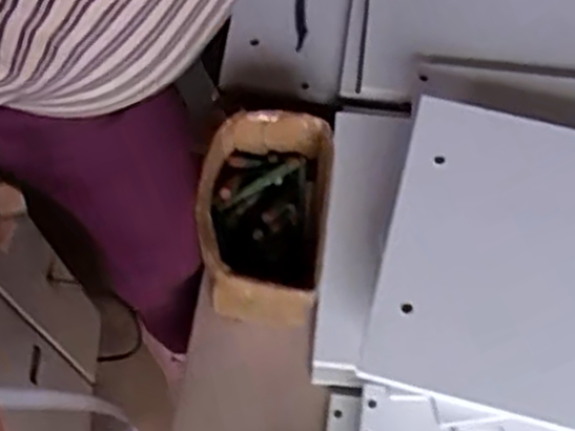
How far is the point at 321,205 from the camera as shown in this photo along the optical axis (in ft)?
2.84

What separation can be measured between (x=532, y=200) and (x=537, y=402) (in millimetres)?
202

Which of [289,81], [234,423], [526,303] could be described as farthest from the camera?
[289,81]

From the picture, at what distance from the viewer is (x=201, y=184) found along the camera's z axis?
839 millimetres

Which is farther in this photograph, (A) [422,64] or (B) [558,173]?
(A) [422,64]

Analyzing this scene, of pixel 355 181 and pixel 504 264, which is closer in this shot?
pixel 504 264

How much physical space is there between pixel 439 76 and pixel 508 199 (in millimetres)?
179

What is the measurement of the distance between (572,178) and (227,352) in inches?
16.10

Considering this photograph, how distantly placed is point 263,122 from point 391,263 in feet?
0.70

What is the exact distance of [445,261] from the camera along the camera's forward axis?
0.79 m

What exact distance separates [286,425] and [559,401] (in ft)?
0.92

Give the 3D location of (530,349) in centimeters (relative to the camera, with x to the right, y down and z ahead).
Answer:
(22.6, 12.5, 77.3)

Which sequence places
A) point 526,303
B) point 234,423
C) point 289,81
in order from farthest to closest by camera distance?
point 289,81
point 234,423
point 526,303

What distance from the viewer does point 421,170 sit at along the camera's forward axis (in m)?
0.82

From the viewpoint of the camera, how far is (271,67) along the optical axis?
98.5 cm

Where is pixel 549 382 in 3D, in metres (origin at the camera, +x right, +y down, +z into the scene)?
(0.240, 0.153, 0.761)

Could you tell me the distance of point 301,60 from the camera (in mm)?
988

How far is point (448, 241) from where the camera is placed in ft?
2.63

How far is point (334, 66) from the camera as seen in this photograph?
38.27 inches

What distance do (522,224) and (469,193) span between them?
0.06 meters

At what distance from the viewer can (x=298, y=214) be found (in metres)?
0.90

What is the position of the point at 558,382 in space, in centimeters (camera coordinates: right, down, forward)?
(24.9, 15.3, 76.2)

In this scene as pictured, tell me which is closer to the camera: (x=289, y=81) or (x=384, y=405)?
(x=384, y=405)
